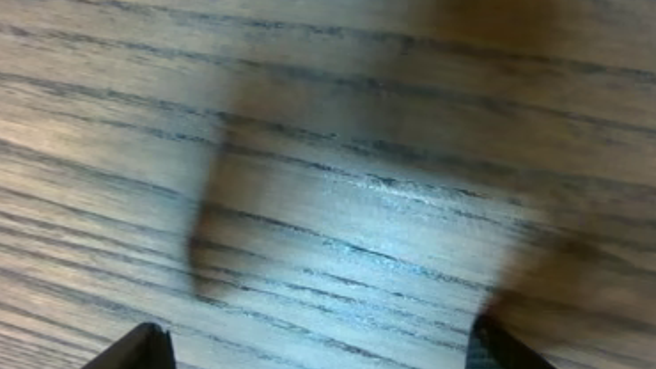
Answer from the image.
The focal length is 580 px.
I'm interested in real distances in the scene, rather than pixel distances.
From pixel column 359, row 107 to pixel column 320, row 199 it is 17 mm.
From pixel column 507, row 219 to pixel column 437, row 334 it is 26 mm.
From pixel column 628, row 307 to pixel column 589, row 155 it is 28 mm.
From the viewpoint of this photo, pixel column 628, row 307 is 89 mm away.
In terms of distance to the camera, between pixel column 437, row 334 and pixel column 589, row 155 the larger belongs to pixel column 437, row 334.
